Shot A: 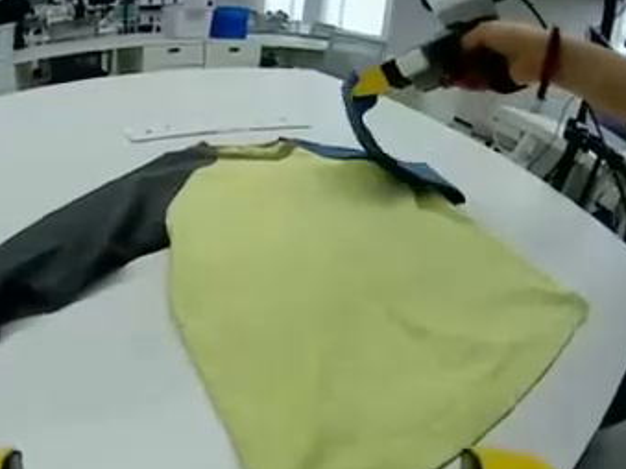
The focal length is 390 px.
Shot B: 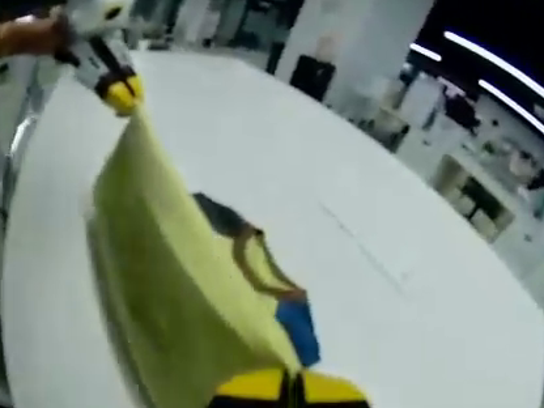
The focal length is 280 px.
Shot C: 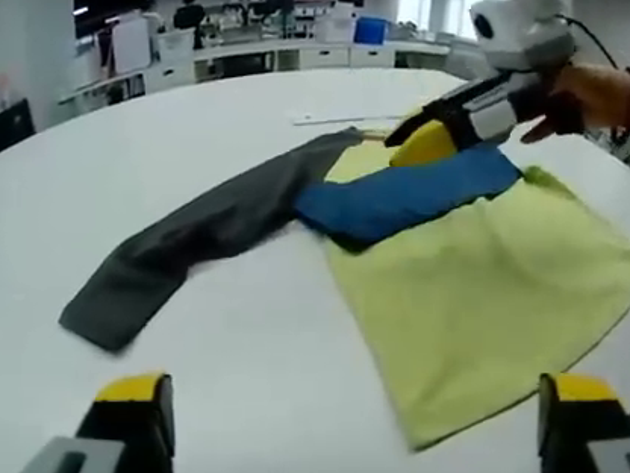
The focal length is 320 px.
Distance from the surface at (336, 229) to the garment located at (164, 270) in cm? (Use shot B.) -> roughly 39.3 cm
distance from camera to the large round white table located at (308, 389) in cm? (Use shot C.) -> 17.6 cm, roughly.
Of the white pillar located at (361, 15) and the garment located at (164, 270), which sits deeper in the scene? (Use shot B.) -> It would be the white pillar.
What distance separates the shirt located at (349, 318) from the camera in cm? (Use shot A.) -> 26.7 cm from the camera.
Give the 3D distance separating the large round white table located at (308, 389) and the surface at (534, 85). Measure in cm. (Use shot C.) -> 25.7 cm
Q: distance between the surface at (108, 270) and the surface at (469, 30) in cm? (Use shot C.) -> Best guess: 648.0 cm.
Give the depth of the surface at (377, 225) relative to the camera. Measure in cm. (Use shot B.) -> Looks like 56.5 cm.
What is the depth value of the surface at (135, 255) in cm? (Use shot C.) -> Close to 26.3 cm.
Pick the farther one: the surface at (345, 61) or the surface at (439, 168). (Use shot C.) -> Probably the surface at (345, 61).
